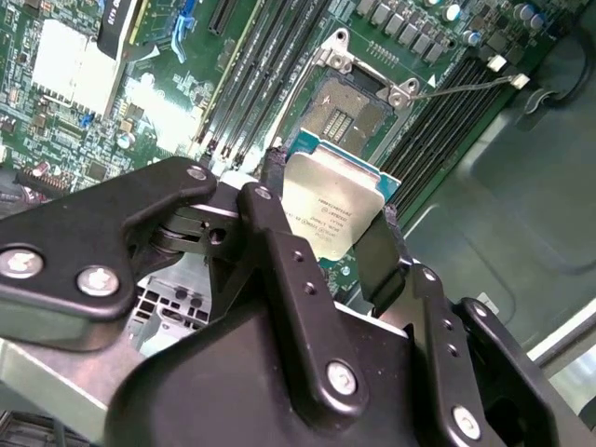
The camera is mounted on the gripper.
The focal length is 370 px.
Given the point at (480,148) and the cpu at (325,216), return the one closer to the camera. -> cpu at (325,216)
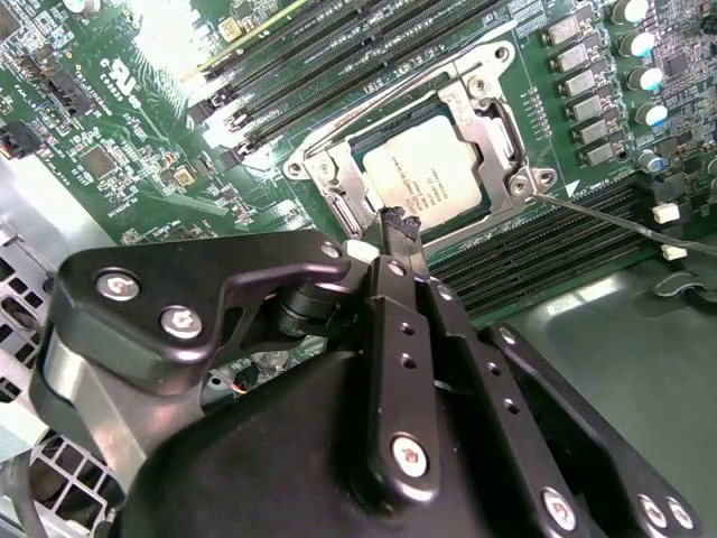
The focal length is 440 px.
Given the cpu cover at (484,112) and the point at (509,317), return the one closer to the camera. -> cpu cover at (484,112)
